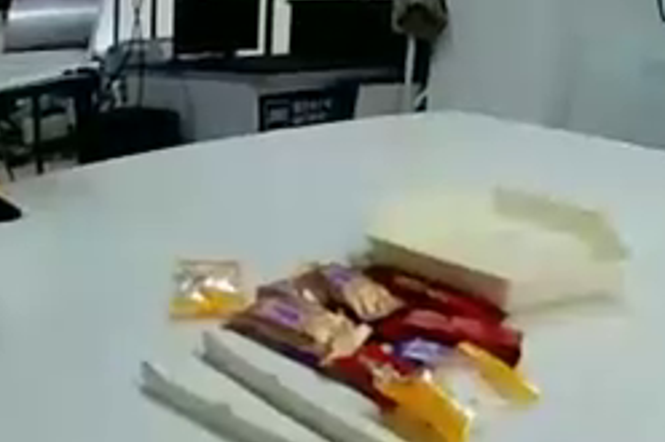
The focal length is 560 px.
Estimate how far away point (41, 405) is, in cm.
23.6
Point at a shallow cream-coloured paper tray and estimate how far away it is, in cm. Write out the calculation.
Position in the image: (513, 247)
Edges: (376, 215), (620, 276)
Span in pixels = √((620 - 376)² + (276 - 215)²) = 252 px
Physical span ≈ 19.2 cm
Distance = focal length · physical span / span in pixels = 560 · 19.2 / 252 = 42.7 cm
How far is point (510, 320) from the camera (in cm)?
36.2
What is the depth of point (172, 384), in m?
0.26
